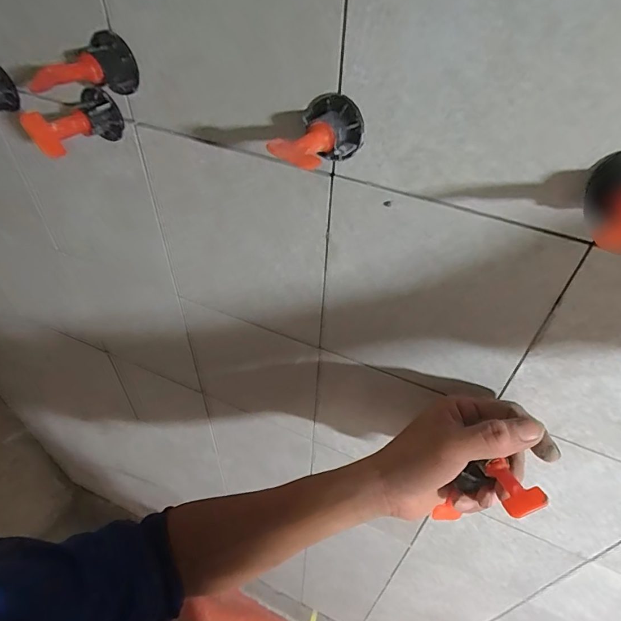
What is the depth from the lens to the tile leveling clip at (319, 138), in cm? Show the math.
Opposite edges: (287, 163), (353, 102)
Actual span across the view ≈ 4.6 cm
Apparent span = √((353 - 287)² + (163 - 102)²) = 90 px
Focal length ≈ 410 px
Depth = focal length × actual span / apparent span = 410 × 4.6 / 90 = 21.0 cm
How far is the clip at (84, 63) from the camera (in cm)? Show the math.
Opposite edges: (27, 81), (139, 83)
Actual span across the view ≈ 6.4 cm
Apparent span = √((139 - 27)² + (83 - 81)²) = 112 px
Depth = focal length × actual span / apparent span = 410 × 6.4 / 112 = 23.4 cm
